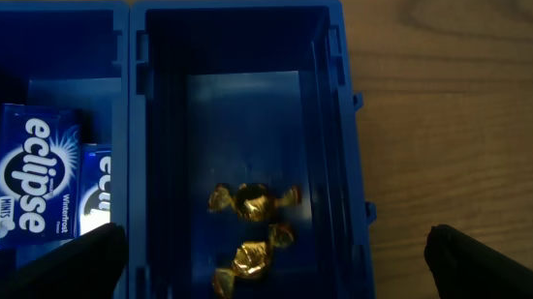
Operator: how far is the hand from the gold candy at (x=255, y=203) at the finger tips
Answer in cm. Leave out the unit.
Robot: 10.0
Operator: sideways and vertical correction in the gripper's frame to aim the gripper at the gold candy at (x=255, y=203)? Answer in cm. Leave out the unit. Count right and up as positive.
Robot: -1.8, -6.1
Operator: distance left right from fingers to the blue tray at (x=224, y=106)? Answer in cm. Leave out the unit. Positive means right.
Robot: -4.3
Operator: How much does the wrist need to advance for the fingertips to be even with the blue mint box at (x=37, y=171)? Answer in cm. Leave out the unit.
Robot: 6.7
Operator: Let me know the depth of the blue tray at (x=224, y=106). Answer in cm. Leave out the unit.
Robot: 22.2
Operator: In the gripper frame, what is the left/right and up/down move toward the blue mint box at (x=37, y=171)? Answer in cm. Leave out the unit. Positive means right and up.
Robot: -13.8, -3.1
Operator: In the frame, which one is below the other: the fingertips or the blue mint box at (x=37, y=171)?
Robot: the fingertips
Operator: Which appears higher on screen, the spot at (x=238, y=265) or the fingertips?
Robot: the fingertips
